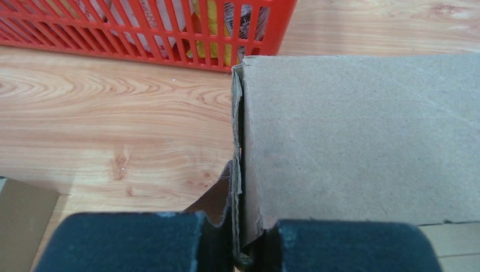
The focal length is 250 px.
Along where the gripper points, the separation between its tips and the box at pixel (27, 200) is 0.5 centimeters.
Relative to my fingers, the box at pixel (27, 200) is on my left.
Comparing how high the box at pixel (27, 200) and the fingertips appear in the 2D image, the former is lower.
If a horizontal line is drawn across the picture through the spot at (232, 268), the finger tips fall above it.
